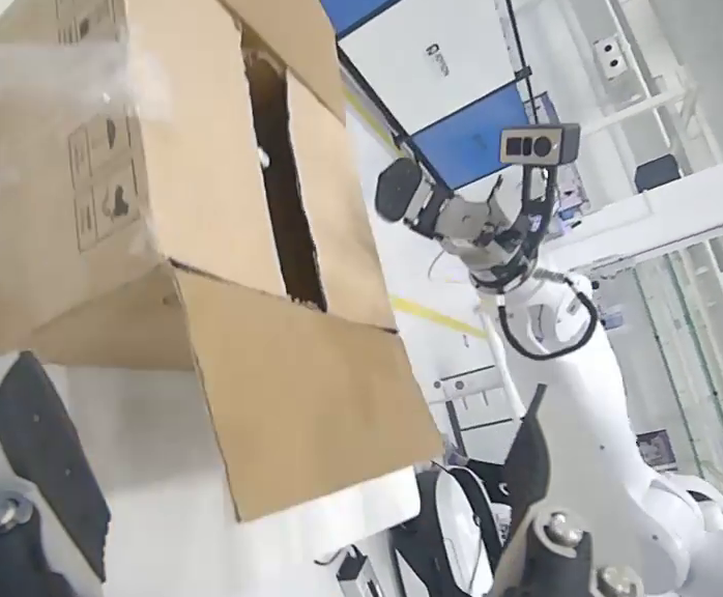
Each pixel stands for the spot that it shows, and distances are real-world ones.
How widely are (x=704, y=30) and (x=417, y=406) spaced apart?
286.91 inches

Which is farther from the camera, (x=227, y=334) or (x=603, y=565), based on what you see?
(x=227, y=334)

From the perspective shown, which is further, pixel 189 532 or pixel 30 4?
pixel 189 532

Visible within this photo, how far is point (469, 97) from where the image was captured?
4.156 m

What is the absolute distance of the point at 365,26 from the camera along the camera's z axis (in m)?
3.208

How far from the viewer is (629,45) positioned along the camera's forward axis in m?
5.982

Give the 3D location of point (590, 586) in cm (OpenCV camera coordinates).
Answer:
(3.6, 4.5, 7.7)

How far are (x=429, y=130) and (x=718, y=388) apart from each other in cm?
488.9

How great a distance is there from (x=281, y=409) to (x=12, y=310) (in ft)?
0.595

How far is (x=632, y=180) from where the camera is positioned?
6190mm

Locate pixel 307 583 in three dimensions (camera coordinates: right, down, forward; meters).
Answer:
(-0.153, 0.851, 1.377)

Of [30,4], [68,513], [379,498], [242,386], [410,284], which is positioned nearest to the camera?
[68,513]

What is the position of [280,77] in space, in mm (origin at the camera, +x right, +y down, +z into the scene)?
(-70, -189, 442)

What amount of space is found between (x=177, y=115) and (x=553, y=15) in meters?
6.915

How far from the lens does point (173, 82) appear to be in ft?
0.903

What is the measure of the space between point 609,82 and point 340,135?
659.2 cm

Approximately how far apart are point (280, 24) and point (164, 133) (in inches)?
9.67

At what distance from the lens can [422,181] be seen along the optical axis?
493 mm

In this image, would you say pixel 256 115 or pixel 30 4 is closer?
pixel 30 4

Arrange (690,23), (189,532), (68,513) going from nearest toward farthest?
(68,513)
(189,532)
(690,23)

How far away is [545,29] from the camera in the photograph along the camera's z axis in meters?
6.141

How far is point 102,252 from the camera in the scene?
0.243 m

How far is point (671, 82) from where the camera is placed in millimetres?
6076
